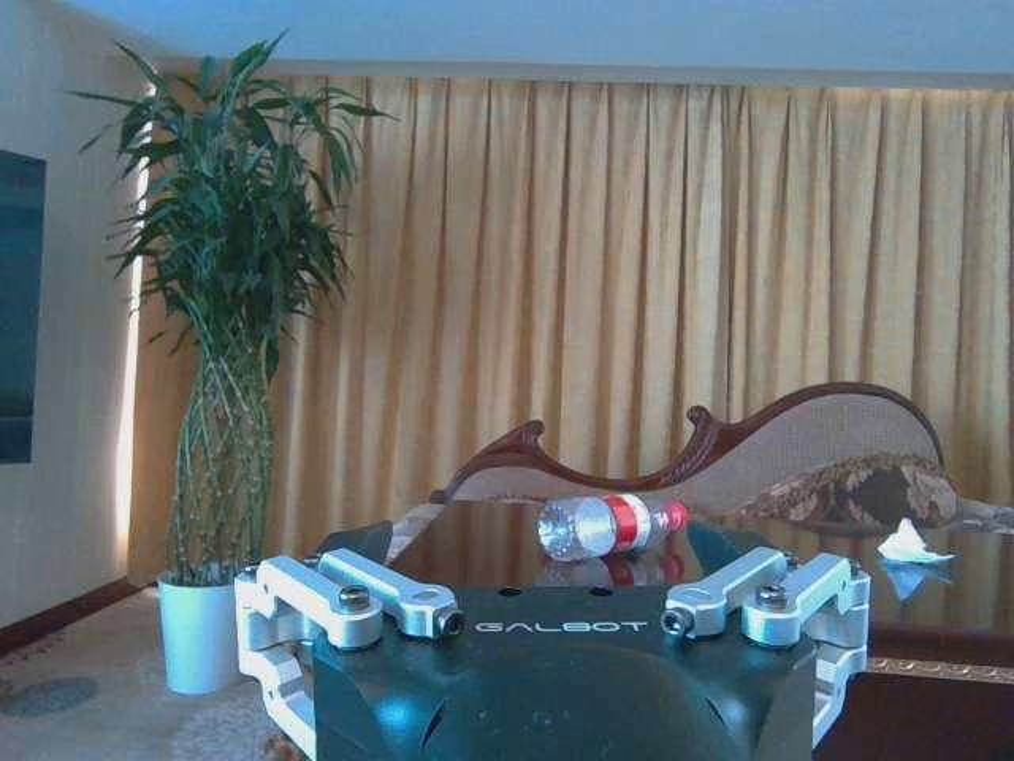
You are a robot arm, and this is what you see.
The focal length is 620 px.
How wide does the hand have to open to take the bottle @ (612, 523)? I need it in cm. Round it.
6 cm

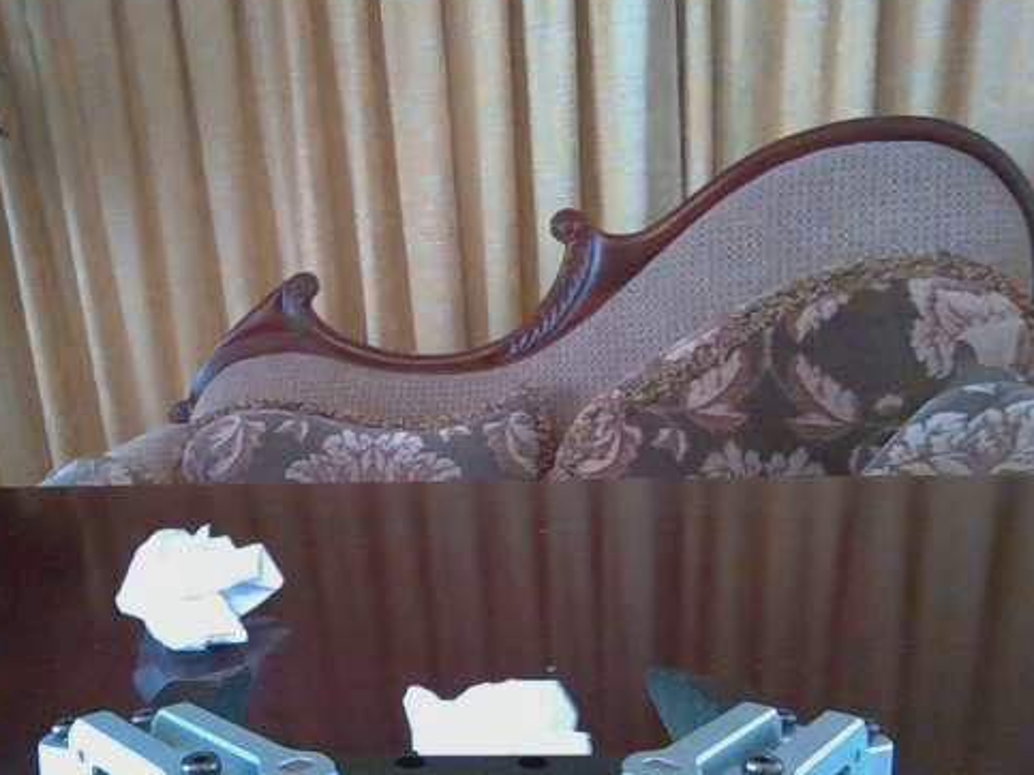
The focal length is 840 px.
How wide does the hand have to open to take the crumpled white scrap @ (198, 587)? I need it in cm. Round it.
5 cm

